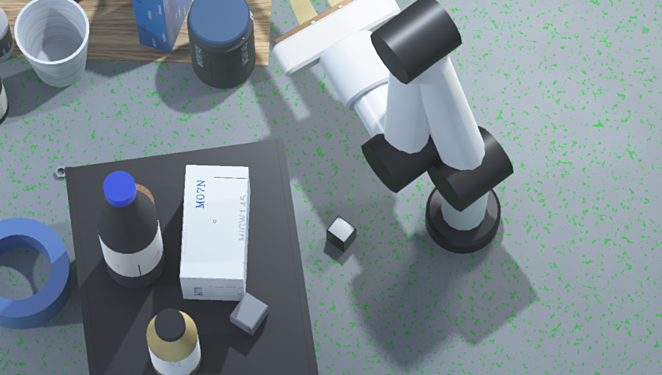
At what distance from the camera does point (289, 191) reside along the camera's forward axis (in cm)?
277.9

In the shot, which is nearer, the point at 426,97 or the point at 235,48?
the point at 426,97

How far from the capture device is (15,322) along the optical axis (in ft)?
9.801

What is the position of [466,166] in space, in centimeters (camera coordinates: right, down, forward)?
(14.3, -2.2, 285.9)

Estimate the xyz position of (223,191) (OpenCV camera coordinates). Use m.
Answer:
(-0.107, 0.004, 2.701)

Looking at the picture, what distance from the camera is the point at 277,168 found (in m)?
2.788

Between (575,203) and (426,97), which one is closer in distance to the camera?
(426,97)

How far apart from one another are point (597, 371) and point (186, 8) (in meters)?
0.631

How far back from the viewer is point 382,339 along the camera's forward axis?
3011 mm

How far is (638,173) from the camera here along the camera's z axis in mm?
3076

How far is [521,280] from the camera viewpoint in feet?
9.955

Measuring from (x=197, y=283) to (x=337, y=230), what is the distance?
0.358 metres

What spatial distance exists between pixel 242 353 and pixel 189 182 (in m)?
0.181

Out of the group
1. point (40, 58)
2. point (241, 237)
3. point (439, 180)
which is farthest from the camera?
point (40, 58)

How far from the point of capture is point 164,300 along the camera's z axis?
2.741 meters

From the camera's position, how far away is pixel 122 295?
2743mm

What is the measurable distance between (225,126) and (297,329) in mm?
429

